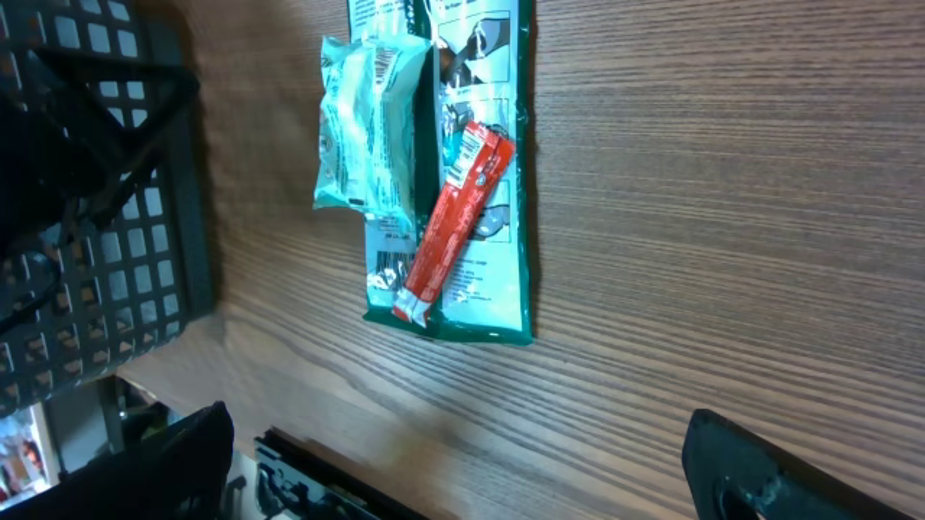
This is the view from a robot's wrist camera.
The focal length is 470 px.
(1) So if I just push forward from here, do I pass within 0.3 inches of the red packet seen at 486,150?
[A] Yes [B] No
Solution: B
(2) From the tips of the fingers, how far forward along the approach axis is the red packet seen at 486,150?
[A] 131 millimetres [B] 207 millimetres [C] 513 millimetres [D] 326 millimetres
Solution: B
